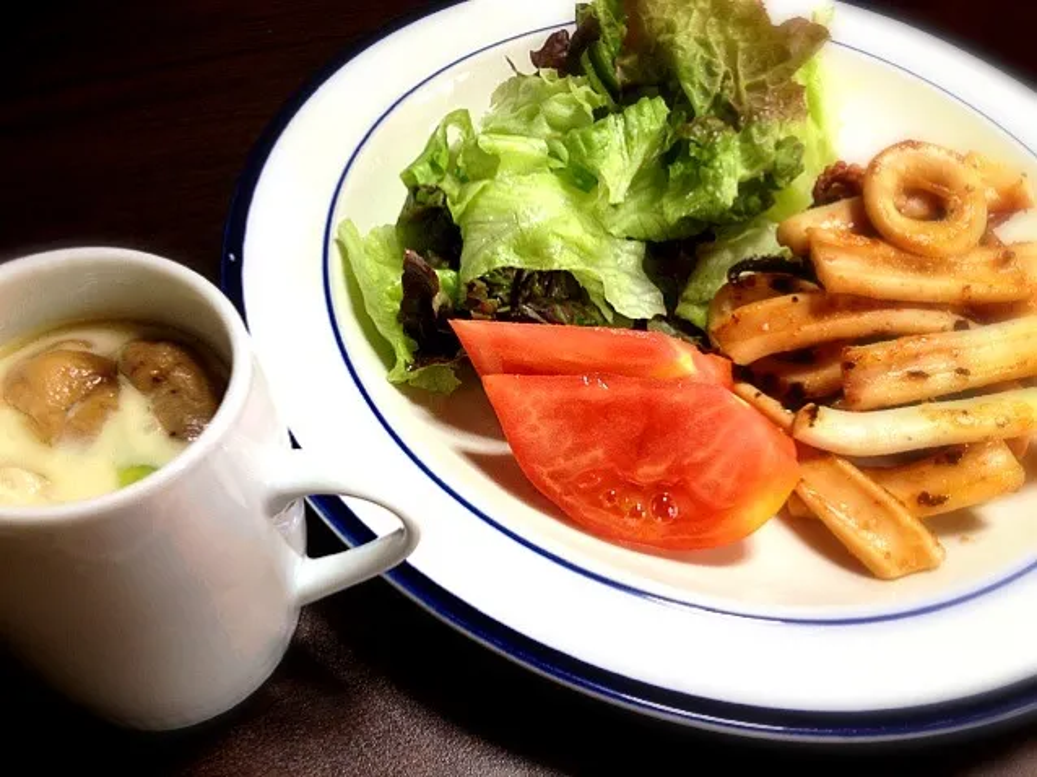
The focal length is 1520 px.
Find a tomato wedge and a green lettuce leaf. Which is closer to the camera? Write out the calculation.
Tomato wedge: at (646, 457), depth ≈ 31.9 cm
Green lettuce leaf: at (555, 243), depth ≈ 36.0 cm
Comparison: 31.9 < 36.0
Answer: tomato wedge
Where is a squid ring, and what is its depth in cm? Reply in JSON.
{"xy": [930, 181], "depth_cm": 36.7}
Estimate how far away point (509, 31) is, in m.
0.420
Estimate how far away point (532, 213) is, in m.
0.359
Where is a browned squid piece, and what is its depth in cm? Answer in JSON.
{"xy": [820, 324], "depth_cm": 34.3}
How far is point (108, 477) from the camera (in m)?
0.250
